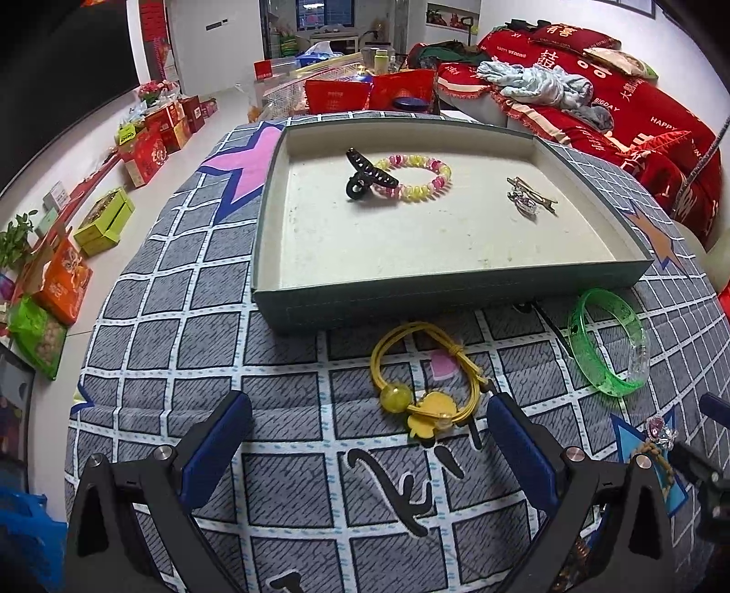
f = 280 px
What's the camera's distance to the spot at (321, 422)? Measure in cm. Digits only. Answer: 11.5
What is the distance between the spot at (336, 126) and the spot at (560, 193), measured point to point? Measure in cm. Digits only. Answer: 24.3
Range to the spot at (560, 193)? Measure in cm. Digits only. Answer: 23.3
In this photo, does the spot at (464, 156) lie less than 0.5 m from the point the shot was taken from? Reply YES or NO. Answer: YES
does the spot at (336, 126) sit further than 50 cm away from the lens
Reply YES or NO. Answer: NO
